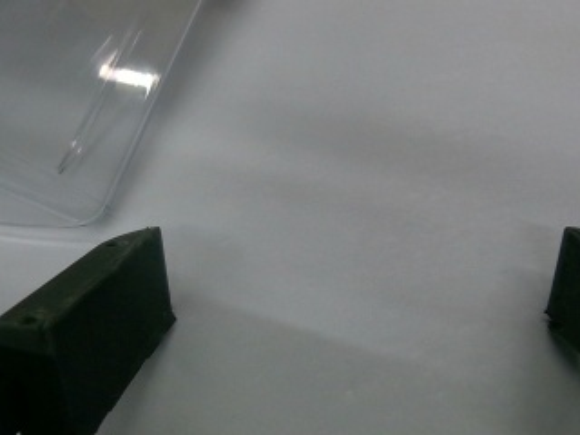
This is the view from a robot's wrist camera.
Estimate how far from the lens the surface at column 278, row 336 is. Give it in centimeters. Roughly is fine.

Close to 10 centimeters.

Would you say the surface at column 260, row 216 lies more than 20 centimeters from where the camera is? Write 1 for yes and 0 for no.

0

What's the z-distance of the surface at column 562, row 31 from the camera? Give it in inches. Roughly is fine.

Around 5 inches.

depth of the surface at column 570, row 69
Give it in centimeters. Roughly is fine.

Close to 13 centimeters.

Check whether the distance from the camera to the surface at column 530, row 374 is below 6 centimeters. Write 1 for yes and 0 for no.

0

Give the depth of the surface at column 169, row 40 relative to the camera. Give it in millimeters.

About 148 millimeters.

